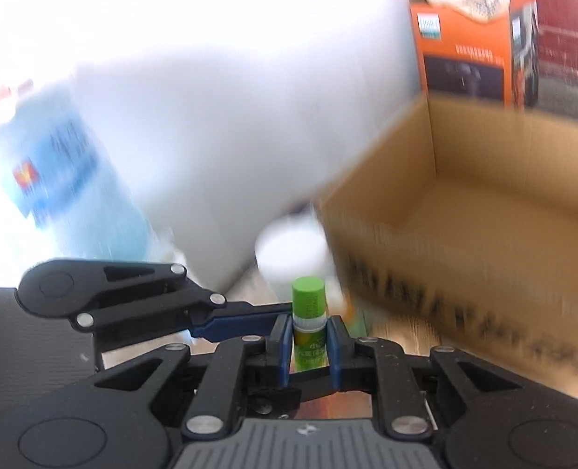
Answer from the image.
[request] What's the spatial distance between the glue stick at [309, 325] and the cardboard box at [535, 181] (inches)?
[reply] Around 13.3 inches.
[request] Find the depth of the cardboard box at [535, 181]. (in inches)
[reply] Estimated at 12.4 inches.
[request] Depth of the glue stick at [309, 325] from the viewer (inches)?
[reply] The camera is 5.0 inches from the glue stick at [309, 325].
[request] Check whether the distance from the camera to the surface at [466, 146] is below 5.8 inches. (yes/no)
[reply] no
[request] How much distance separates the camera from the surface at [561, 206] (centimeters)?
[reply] About 30.6 centimeters.
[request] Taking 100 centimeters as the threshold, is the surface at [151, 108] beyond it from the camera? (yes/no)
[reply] no
